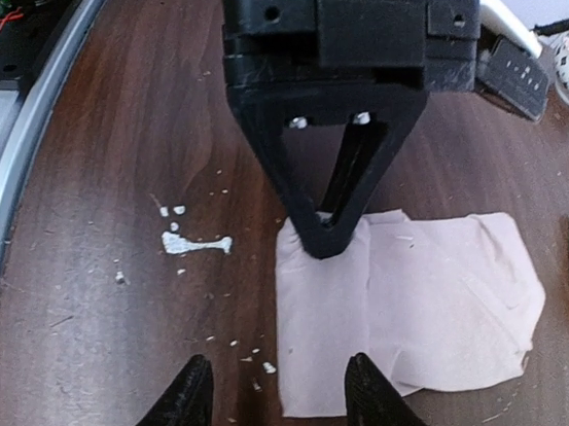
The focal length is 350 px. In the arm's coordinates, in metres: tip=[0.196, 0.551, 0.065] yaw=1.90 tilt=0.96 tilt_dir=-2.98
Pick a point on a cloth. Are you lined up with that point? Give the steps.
Cloth: pixel (439, 298)
Going straight down, the gripper lands at: (253, 372)
Error right in the image ≈ 0.100 m
Error up in the image ≈ 0.031 m
Image right, in the arm's axes = (cos(yaw), sin(yaw)) = (cos(1.90), sin(1.90)) = (-0.323, 0.946)
Image up, in the arm's axes = (-sin(yaw), cos(yaw)) = (-0.946, -0.323)
Move = error right × image right + error up × image up = 0.100 × (-0.323, 0.946) + 0.031 × (-0.946, -0.323) = (-0.062, 0.085) m
Goal = tip + move = (0.196, 0.551) + (-0.062, 0.085) = (0.134, 0.636) m
Distance to move = √((-0.062)² + 0.085²) = 0.105 m
Lined up (within 0.02 m)? 0.105 ≥ 0.02, so no
